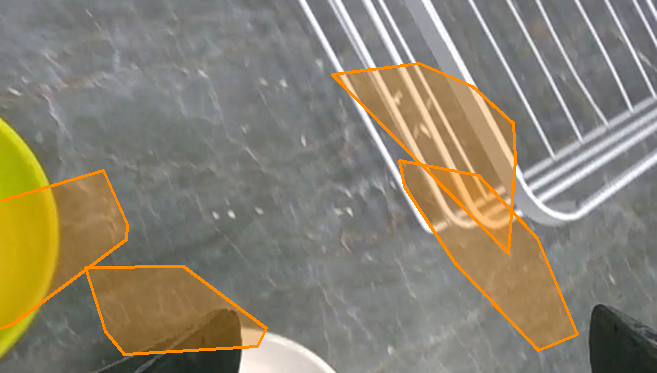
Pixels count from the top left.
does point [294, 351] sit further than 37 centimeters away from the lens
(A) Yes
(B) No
B
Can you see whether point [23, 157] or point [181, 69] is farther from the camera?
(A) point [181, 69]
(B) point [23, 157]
A
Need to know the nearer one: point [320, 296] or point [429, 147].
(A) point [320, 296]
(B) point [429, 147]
A
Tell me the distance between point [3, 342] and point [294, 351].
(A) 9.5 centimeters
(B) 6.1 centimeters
A
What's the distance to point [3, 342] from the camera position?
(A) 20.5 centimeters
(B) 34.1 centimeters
A
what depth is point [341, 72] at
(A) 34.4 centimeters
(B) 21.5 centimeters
A
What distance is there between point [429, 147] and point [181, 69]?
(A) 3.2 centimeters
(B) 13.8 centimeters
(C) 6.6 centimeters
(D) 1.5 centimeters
B
